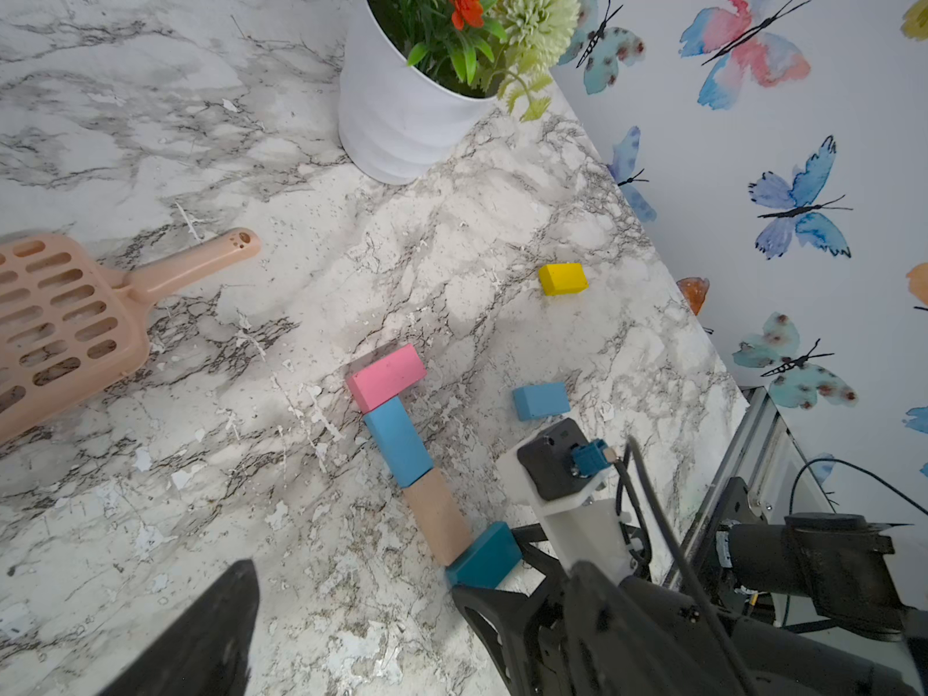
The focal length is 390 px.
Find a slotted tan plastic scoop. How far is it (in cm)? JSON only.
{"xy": [4, 337], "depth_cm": 19.9}
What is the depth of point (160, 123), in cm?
29.5
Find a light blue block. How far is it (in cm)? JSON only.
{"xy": [396, 442], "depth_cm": 29.0}
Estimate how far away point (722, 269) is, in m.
0.616
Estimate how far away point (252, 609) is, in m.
0.093
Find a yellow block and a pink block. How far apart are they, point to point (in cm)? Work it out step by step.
Yellow block: at (562, 279), depth ≈ 44.3 cm
Pink block: at (386, 376), depth ≈ 30.2 cm
Gap in the image plane ≈ 21.4 cm
Depth gap = 44.3 − 30.2 = 14.1 cm
Distance = √(gap in the image plane² + depth gap²) = √(21.4² + 14.1²) = 25.6 cm
